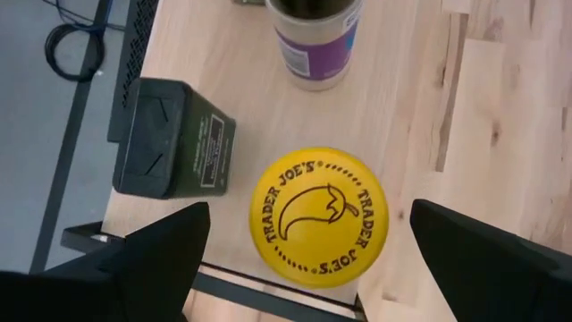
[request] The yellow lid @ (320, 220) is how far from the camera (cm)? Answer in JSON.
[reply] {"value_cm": 9.5}
